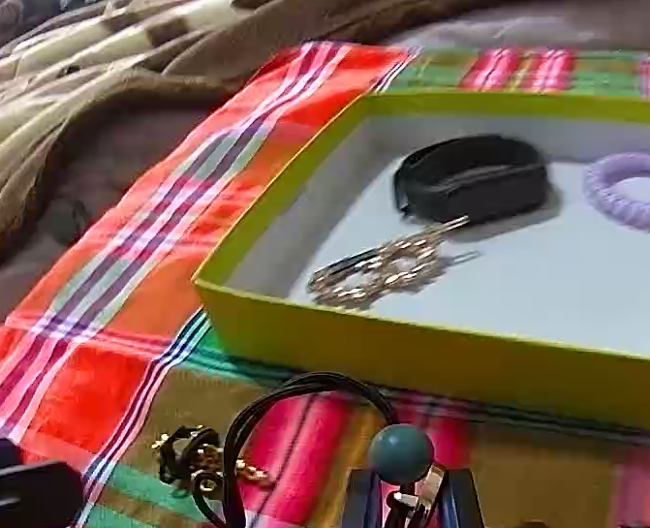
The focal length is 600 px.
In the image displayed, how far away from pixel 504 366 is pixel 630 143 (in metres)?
0.149

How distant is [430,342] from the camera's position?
155 mm

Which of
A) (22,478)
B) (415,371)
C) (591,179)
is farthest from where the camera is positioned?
(591,179)

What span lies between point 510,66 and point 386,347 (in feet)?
0.869

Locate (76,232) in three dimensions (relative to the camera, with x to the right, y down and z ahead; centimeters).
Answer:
(-21.5, -3.2, 48.5)

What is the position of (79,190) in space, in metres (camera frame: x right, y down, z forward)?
(-0.214, -0.068, 0.488)

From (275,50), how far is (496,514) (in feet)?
1.602

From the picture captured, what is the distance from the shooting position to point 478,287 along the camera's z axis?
0.665 ft

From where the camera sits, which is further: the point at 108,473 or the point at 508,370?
the point at 108,473

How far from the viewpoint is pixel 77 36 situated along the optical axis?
102.9 cm

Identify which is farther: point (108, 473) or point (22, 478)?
point (108, 473)

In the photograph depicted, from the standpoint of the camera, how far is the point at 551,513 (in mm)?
132

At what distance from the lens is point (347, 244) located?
242 mm

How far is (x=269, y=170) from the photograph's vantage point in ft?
1.030

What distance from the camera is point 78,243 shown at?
0.306 metres

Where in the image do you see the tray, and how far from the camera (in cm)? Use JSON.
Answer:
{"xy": [603, 368], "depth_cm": 13.2}

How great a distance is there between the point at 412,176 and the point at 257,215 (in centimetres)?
6.8

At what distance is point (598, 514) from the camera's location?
128 millimetres
